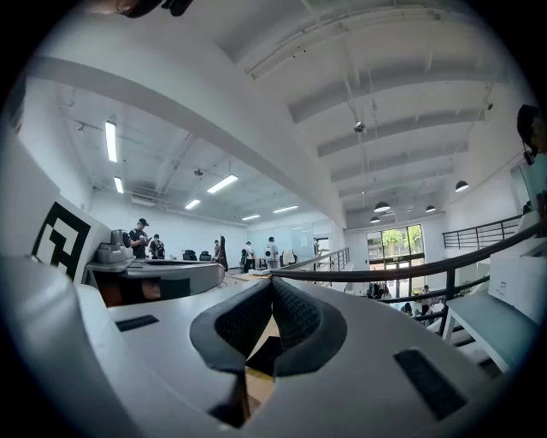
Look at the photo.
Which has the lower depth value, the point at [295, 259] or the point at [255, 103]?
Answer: the point at [255, 103]
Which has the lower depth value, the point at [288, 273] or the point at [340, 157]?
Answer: the point at [288, 273]
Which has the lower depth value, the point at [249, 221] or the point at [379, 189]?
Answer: the point at [379, 189]
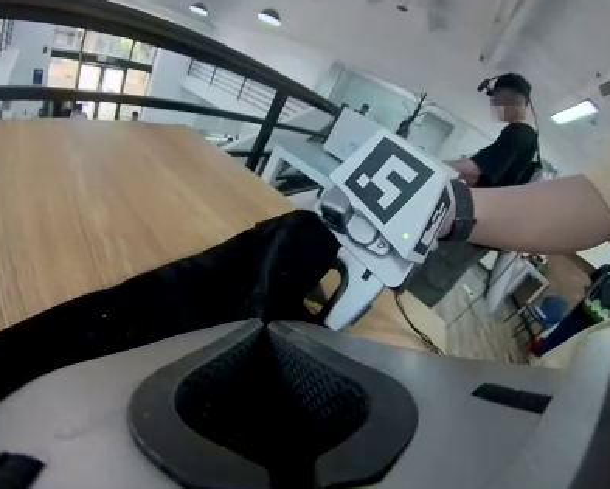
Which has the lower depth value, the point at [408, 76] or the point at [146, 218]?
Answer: the point at [146, 218]
